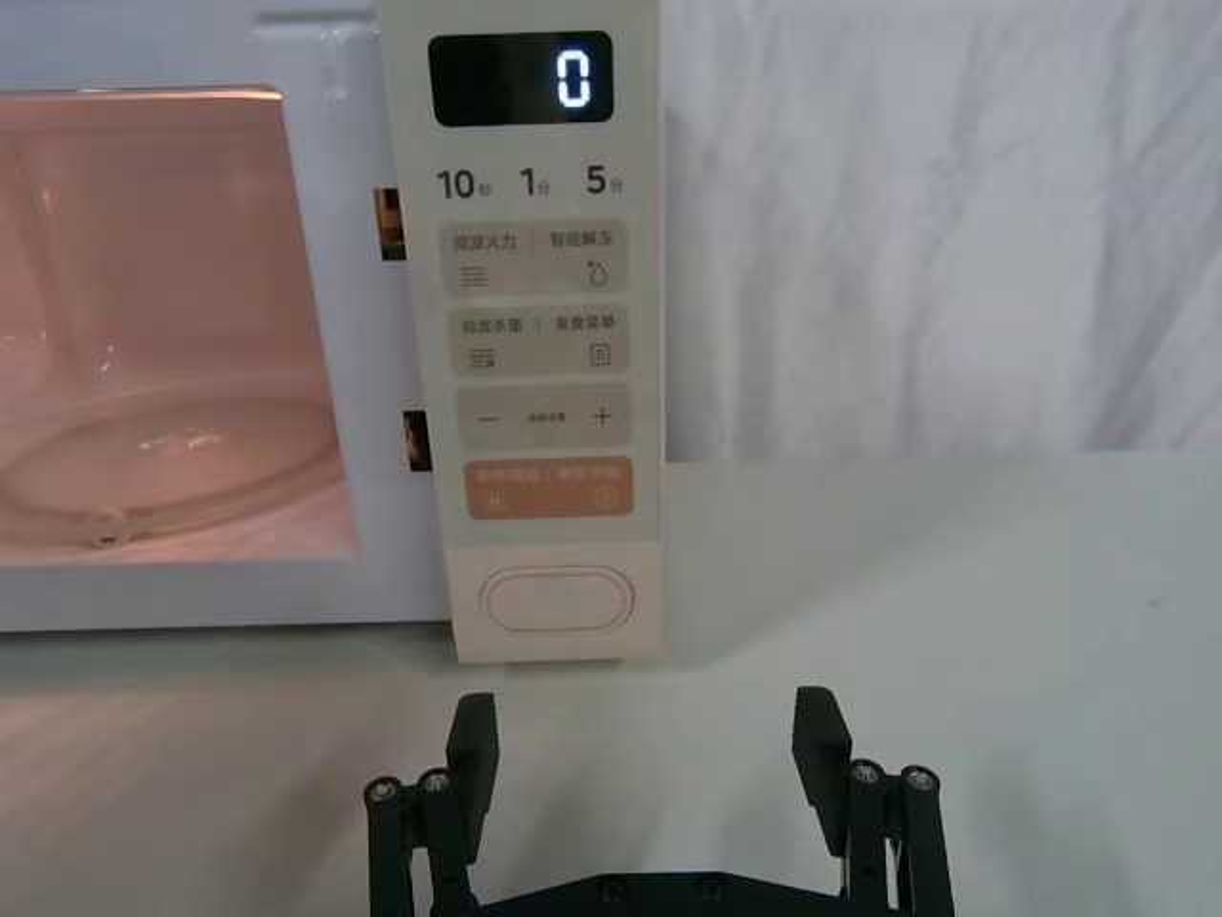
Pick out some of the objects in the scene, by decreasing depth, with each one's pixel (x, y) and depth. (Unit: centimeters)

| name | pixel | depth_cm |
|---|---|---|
| white curtain | [896, 226] | 52.3 |
| white microwave oven | [335, 310] | 23.9 |

